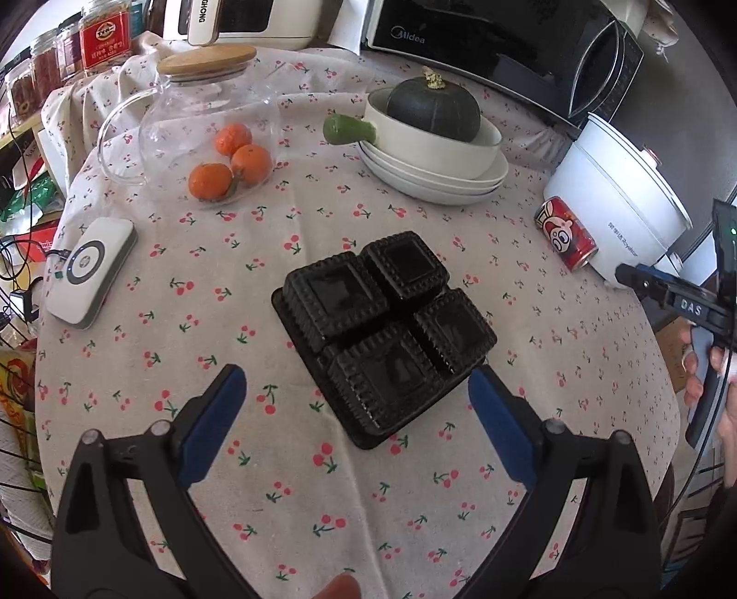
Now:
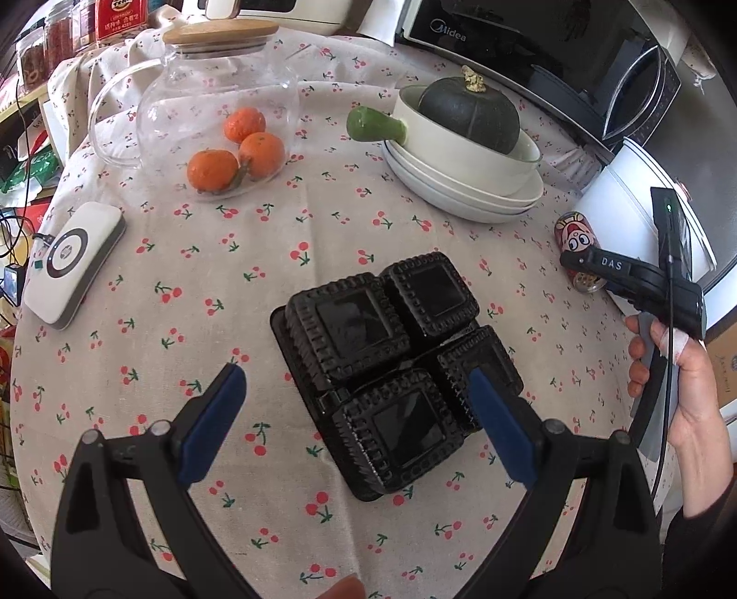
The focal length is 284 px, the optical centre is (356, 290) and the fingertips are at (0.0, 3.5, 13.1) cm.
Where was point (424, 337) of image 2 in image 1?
[400, 299]
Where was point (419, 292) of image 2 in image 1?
[393, 264]
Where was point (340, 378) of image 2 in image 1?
[332, 335]
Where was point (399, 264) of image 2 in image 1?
[375, 243]
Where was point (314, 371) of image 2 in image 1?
[310, 333]
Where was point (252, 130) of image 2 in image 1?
[241, 143]
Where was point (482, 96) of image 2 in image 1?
[442, 92]
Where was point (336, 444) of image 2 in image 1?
[334, 397]
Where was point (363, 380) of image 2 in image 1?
[351, 337]
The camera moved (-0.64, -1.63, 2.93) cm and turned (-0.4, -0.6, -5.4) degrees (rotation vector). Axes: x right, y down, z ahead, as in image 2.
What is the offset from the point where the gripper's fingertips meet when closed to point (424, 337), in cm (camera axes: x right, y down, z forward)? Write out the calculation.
Match in image 1: (400, 299)
Lens distortion: small
Without the rotation = (400, 299) rotated by (0.4, 0.6, 5.4) degrees = (402, 301)
Parallax in y = 301 - 337 = -36 px
Pixels from centre = 301 - 290 = 11 px
Depth = (focal length * move down - pixels from centre * move ahead) / parallax = (284 * (-1.63) - 11 * 2.93) / (-36) = (-462.92 - 32.23) / (-36) = -495.15 / (-36) = 13.8 cm
Right of the camera = (x - centre x) * depth / focal length = (424 - 356) * 13.8 / 284 = 3.3 cm
Down from the camera = (y - centre y) * depth / focal length = (337 - 290) * 13.8 / 284 = 2.3 cm
From the fingertips = (right, down, depth) - fingertips = (3.3, 2.3, 13.8) - (0.0, 3.5, 13.1) = (3.3, -1.2, 0.7) cm
If I closed now, would that point be between the fingertips? maybe
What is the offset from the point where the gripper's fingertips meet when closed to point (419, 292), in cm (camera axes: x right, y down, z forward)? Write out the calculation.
Match in image 1: (393, 264)
Lens distortion: small
Without the rotation = (393, 264) rotated by (0.4, 0.6, 5.4) degrees = (398, 266)
Parallax in y = 266 - 292 = -26 px
Pixels from centre = 266 - 290 = -24 px
Depth = (focal length * move down - pixels from centre * move ahead) / parallax = (284 * (-1.63) - (-24) * 2.93) / (-26) = (-462.92 - (-70.32)) / (-26) = -392.6 / (-26) = 15.1 cm
Right of the camera = (x - centre x) * depth / focal length = (419 - 356) * 15.1 / 284 = 3.3 cm
Down from the camera = (y - centre y) * depth / focal length = (292 - 290) * 15.1 / 284 = 0.1 cm
From the fingertips = (right, down, depth) - fingertips = (3.3, 0.1, 15.1) - (0.0, 3.5, 13.1) = (3.3, -3.4, 2.0) cm
If I closed now, would that point be between the fingertips? no
